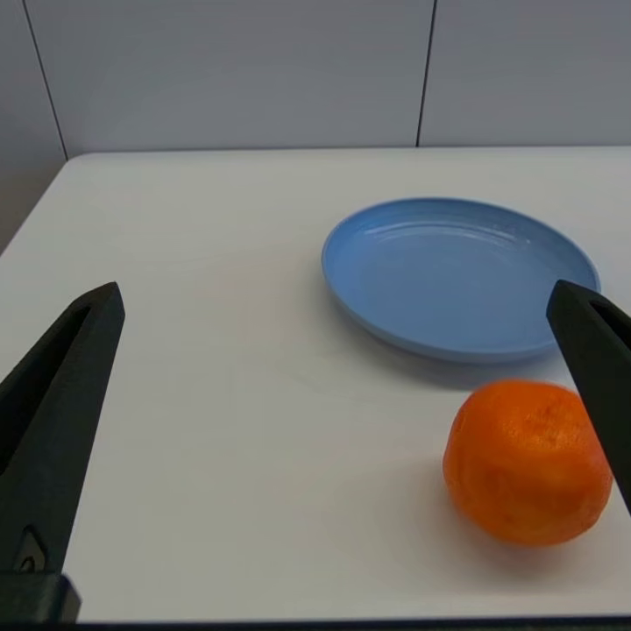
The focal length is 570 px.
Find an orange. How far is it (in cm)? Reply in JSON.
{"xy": [528, 476], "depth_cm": 24.8}
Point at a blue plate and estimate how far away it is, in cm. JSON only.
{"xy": [446, 268], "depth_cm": 45.0}
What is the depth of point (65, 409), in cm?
8.6
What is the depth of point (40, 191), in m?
0.675
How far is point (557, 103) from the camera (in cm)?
61.5
